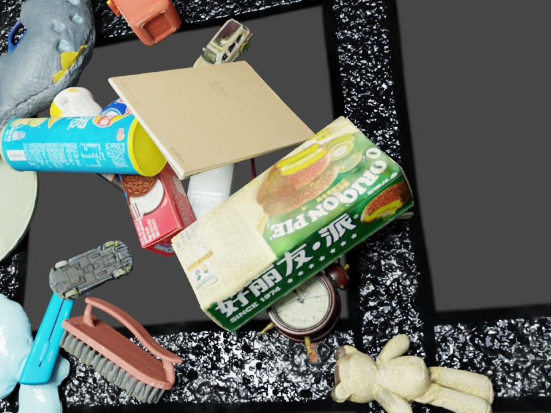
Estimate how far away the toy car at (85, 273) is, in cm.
76.1
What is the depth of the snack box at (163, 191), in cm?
75.2
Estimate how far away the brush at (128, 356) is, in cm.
70.8
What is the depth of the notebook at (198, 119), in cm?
70.4
